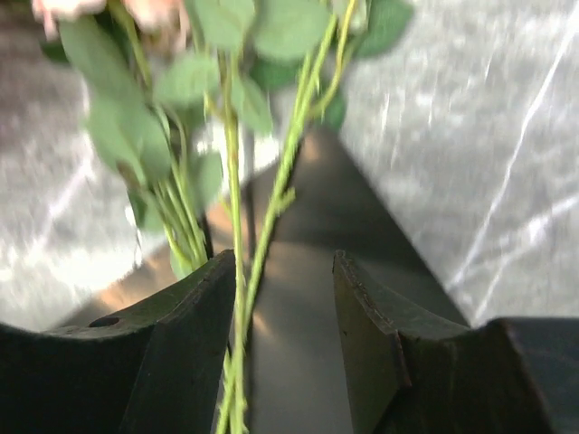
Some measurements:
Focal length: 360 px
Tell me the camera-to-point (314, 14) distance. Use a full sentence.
In camera coordinates, point (314, 14) has a depth of 169 mm.
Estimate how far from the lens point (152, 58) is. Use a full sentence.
Point (152, 58) is at a depth of 198 mm.
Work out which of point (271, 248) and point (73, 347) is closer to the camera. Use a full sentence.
Comparing how far point (271, 248) and point (73, 347) are from the camera, the nearer is point (73, 347).
